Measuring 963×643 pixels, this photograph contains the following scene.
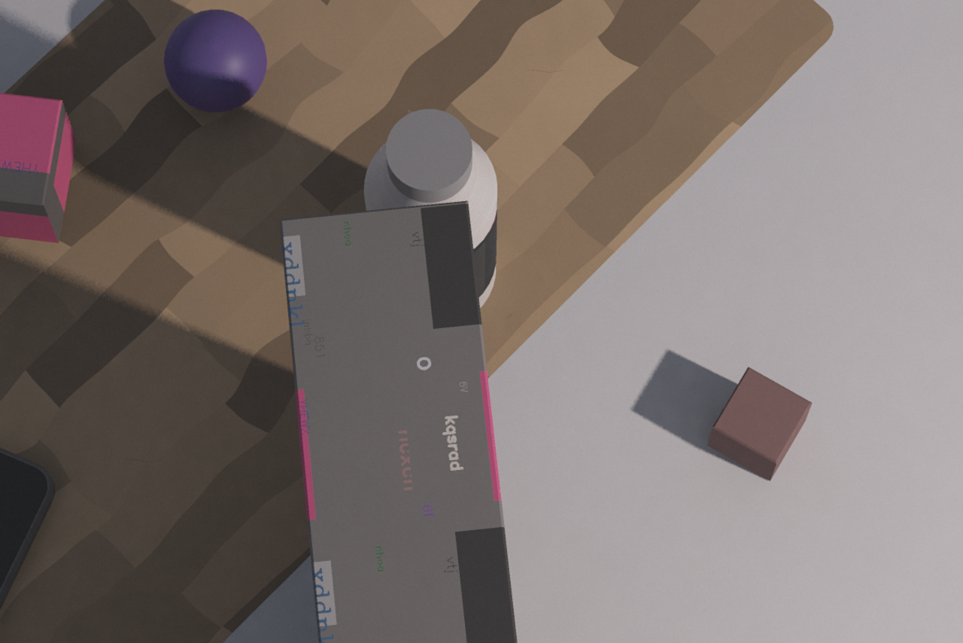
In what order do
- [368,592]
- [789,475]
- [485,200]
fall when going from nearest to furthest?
[368,592]
[485,200]
[789,475]

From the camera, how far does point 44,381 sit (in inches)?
47.50

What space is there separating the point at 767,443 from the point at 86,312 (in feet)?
0.873

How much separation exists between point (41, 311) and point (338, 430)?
1.096ft

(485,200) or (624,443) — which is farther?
(624,443)

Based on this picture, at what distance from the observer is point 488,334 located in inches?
47.72

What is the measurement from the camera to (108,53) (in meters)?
1.246

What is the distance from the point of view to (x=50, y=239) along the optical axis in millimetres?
1219

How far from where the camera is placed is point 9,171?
46.57 inches

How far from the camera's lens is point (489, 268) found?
118.3 cm

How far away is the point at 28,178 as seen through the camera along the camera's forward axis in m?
1.182

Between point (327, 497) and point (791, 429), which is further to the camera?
point (791, 429)

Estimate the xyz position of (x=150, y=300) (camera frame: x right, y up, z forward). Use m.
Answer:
(-0.128, 0.008, 1.216)

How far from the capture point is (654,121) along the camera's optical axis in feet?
4.061

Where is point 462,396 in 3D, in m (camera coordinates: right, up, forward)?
(-0.006, -0.022, 0.911)

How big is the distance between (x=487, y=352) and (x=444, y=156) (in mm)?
138

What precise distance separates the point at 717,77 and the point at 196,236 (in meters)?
0.214
